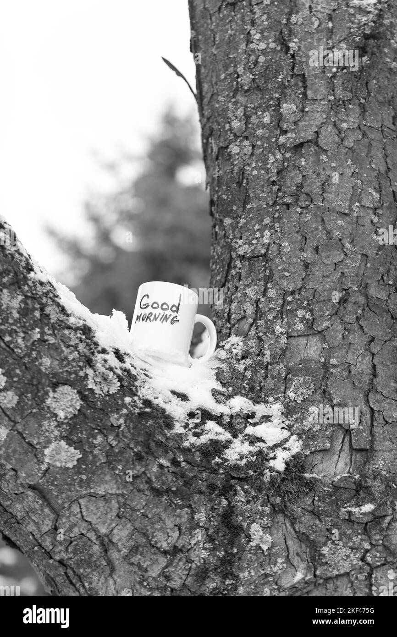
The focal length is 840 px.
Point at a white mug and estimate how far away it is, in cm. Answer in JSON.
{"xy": [168, 322], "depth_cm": 98.0}
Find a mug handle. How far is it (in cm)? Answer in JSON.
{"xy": [211, 335], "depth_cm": 100.9}
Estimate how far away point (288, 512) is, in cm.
87.5
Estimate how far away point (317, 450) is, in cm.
91.1
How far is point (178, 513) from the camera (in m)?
0.847
